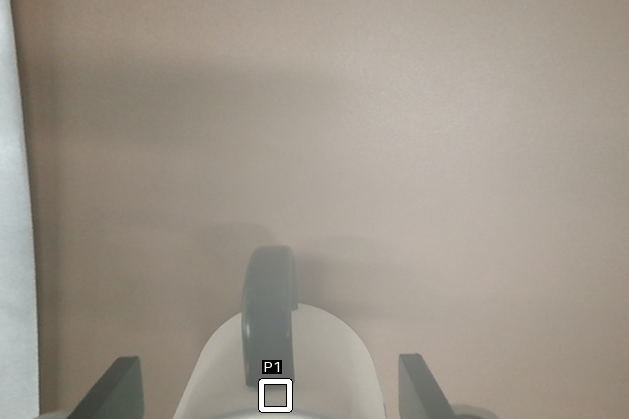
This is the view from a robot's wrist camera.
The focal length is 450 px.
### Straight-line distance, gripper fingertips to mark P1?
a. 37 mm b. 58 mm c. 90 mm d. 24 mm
d

